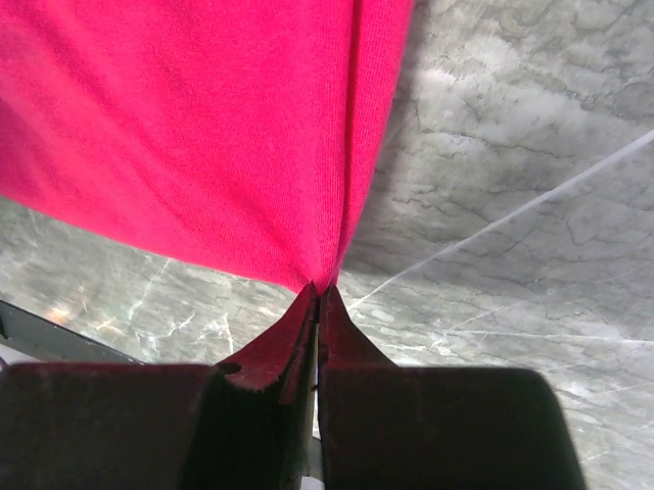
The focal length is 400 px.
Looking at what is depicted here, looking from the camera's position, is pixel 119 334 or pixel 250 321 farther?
pixel 119 334

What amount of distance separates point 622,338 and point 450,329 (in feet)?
0.195

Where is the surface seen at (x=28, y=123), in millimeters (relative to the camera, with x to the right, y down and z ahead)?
(-103, -40, 133)

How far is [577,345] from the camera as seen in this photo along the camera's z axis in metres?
0.148

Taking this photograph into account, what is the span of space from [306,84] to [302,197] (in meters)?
0.031

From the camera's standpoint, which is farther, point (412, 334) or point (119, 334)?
point (119, 334)

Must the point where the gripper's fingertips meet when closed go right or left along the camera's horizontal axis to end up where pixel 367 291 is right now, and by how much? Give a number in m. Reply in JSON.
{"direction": "right", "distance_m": 0.019}

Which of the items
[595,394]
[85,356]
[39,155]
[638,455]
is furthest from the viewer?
[85,356]

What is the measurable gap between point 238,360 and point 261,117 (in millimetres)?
61

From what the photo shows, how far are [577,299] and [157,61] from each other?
0.145m

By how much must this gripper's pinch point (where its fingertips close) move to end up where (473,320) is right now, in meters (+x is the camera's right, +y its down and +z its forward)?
(0.060, 0.012, 0.008)

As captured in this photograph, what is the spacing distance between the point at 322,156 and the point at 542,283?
0.085m

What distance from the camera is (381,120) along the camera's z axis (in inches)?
4.06

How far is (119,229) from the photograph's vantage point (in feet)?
0.496

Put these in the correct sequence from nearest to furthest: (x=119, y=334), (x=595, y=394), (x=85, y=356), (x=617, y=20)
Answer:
1. (x=617, y=20)
2. (x=595, y=394)
3. (x=119, y=334)
4. (x=85, y=356)

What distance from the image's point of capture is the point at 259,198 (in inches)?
4.74

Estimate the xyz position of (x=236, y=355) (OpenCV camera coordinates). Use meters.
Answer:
(-0.020, 0.023, 0.082)

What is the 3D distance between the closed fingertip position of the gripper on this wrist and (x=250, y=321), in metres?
0.084

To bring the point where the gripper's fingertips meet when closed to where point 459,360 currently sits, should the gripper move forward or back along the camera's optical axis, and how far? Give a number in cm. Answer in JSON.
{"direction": "forward", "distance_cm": 3.1}

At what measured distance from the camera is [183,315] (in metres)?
0.244

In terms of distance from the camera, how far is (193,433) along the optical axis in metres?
0.031

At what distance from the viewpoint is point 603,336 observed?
0.461 feet

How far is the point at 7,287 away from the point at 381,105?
0.359 metres

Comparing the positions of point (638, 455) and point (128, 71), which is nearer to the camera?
point (128, 71)

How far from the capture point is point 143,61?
0.104 metres

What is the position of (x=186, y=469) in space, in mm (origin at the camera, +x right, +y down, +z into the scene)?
(-11, 17, 30)

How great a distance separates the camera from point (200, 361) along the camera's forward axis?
0.958 feet
